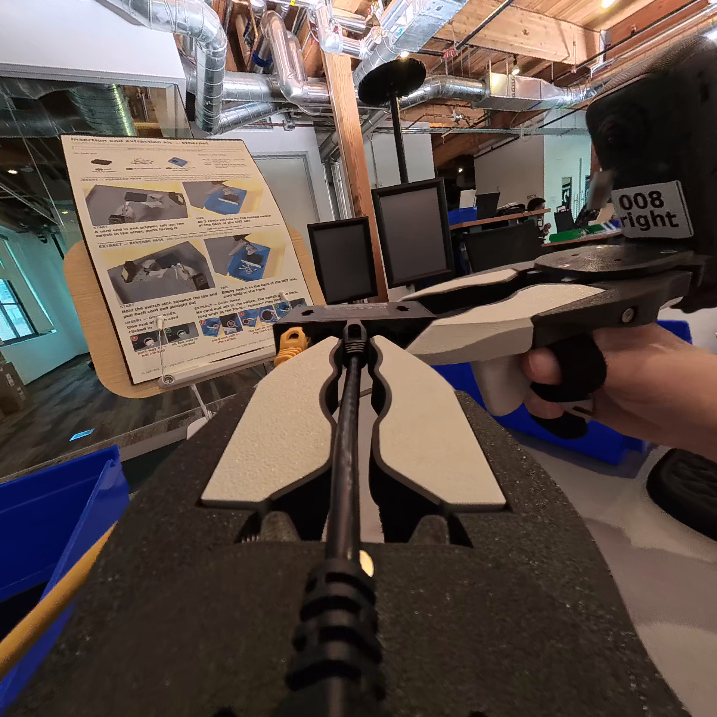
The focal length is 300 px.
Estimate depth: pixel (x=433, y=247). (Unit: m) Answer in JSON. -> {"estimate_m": 1.04}
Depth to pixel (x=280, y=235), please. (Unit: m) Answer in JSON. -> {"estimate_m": 0.53}
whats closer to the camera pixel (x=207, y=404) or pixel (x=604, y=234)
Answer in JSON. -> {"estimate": "pixel (x=207, y=404)"}
